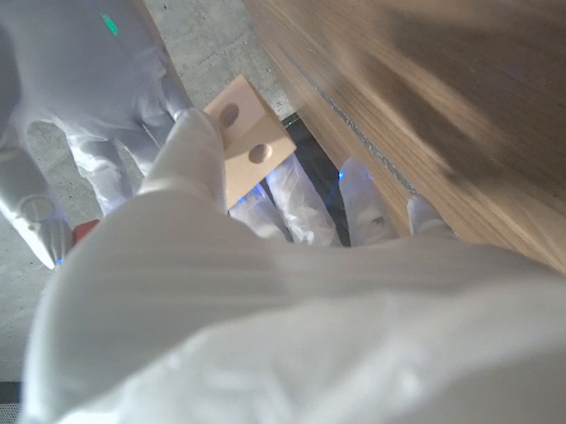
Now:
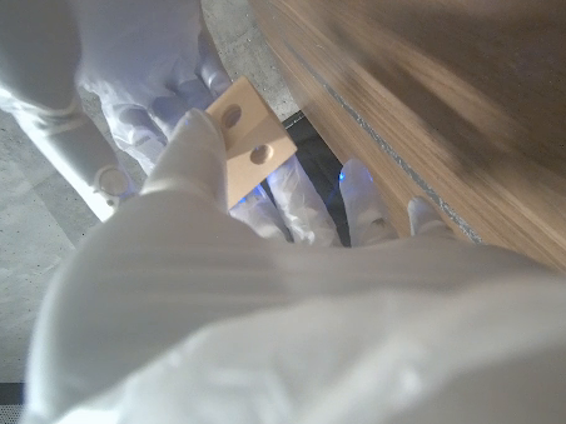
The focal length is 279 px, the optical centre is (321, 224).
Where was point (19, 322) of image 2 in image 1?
[11, 319]
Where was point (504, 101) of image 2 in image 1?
[468, 104]
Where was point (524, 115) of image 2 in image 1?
[485, 117]
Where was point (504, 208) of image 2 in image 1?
[475, 204]
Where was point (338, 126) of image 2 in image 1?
[330, 128]
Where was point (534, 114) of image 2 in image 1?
[493, 116]
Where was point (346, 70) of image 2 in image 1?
[335, 74]
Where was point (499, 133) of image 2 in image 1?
[466, 133]
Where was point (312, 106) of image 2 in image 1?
[306, 109]
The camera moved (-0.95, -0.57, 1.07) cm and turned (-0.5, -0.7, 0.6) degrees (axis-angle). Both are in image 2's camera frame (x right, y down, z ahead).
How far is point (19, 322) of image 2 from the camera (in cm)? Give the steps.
In image 1: (11, 319)
Lens distortion: small, but non-square pixels can throw off triangulation
Depth ≈ 98.6 cm
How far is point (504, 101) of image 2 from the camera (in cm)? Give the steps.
In image 1: (468, 104)
Lens distortion: small, but non-square pixels can throw off triangulation
Depth ≈ 13.5 cm
